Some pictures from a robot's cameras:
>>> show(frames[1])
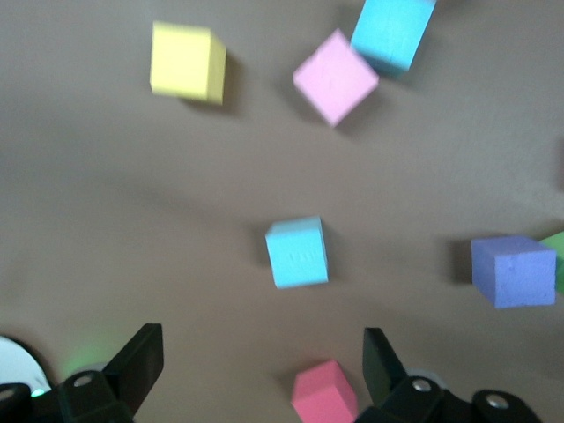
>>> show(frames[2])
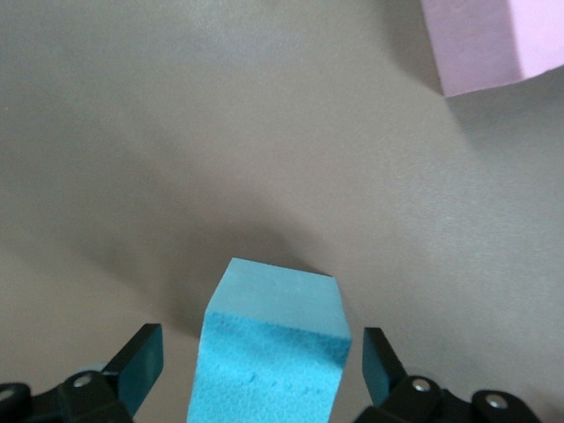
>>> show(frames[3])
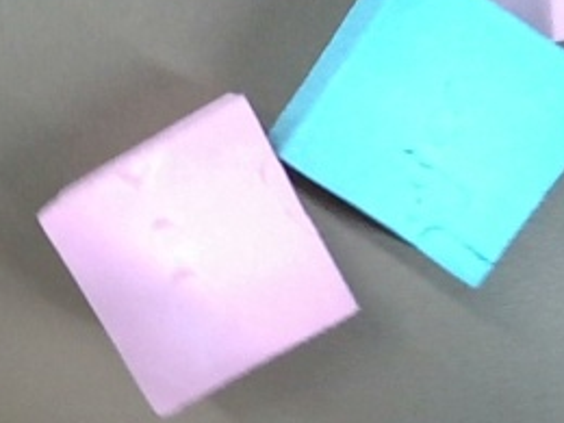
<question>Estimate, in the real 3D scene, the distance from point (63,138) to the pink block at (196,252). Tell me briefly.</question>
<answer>My estimate is 76 mm.</answer>
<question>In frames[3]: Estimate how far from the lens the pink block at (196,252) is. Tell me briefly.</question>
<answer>212 mm or so.</answer>
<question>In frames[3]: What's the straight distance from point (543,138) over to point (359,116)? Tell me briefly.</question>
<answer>46 mm or so.</answer>
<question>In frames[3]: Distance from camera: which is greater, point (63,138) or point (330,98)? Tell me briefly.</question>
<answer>I'd go with point (63,138).</answer>
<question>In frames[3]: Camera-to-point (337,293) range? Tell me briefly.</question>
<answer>Roughly 218 mm.</answer>
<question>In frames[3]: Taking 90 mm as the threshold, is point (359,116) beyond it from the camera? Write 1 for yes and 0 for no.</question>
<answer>1</answer>
